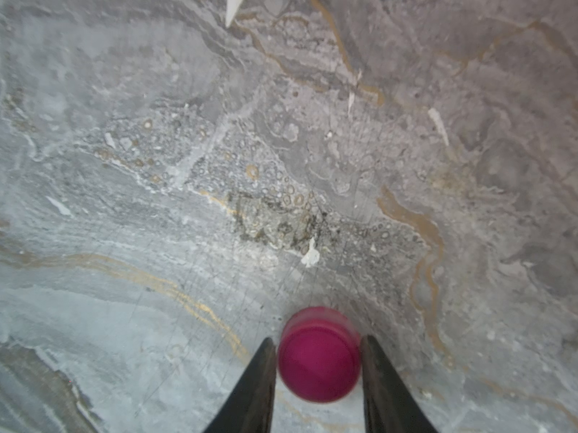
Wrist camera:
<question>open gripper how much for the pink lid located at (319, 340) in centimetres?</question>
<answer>3 centimeters</answer>
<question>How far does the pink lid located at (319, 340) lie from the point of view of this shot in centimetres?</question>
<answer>9 centimeters</answer>
